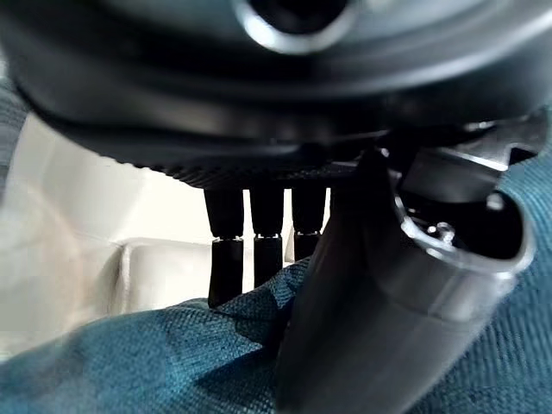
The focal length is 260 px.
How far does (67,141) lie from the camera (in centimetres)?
37.7

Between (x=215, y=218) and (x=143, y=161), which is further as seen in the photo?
(x=215, y=218)

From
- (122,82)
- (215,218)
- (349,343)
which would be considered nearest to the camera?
(122,82)

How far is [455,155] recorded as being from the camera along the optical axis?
6.0 cm

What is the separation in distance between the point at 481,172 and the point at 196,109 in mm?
66

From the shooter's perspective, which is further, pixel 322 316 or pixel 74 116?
pixel 322 316

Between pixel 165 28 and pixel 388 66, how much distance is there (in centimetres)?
4.0

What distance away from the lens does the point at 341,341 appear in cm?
7.1

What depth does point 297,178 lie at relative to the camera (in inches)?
3.62

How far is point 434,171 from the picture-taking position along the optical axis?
64 millimetres

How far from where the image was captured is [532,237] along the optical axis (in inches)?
2.41

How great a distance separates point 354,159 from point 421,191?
0.062 ft

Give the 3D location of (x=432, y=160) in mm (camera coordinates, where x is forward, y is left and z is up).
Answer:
(62, -34, 13)

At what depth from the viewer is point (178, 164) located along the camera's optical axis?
2.77 inches

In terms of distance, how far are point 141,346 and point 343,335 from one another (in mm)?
73

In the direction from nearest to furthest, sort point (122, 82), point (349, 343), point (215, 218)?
point (122, 82)
point (349, 343)
point (215, 218)

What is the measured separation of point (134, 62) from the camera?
47mm

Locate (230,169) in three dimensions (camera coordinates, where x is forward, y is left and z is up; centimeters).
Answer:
(7.8, 1.7, 1.4)

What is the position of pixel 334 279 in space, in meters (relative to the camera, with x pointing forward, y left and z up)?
(0.071, -0.012, -0.017)

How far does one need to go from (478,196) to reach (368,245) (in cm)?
3.1

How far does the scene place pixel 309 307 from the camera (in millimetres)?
81

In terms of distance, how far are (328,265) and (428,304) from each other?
26 mm

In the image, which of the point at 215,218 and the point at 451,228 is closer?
the point at 451,228
